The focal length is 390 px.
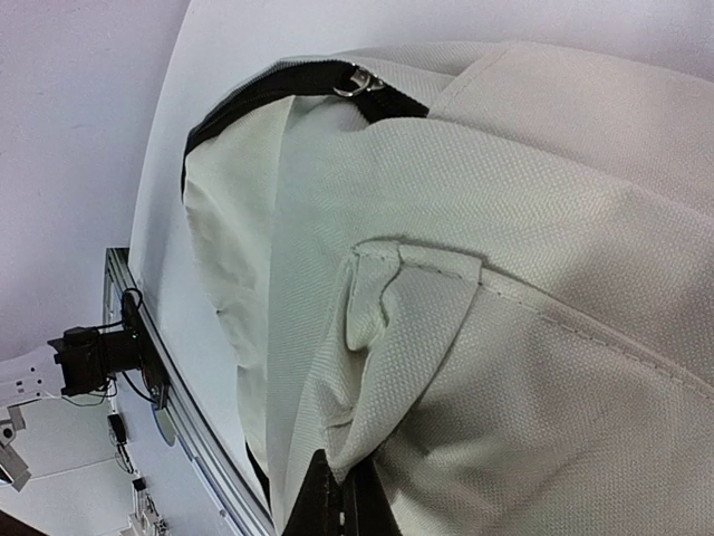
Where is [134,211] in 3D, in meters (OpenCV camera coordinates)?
(-0.369, -0.099, 0.588)

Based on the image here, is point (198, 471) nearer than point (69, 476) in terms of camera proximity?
Yes

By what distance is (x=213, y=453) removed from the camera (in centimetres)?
40.4

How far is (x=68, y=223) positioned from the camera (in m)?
0.518

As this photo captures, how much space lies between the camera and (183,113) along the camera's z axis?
1.363 ft

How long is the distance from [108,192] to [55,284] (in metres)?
0.209

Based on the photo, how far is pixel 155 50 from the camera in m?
0.443

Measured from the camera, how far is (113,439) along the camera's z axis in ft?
2.655

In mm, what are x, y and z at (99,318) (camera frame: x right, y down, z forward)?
(-513, 103, 675)

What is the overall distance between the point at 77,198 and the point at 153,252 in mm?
180

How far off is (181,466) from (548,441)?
57.8 centimetres

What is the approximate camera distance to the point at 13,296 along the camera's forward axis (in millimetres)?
507

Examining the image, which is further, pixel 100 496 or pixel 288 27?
pixel 100 496

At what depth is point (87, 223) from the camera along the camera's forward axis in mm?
543

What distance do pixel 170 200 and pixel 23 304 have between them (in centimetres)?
40.8

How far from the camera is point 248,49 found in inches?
12.49

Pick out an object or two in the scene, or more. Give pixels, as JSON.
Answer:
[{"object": "black zipper", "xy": [280, 84]}, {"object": "small shiny metal ring", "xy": [359, 82]}]

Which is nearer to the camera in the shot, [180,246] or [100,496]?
[180,246]
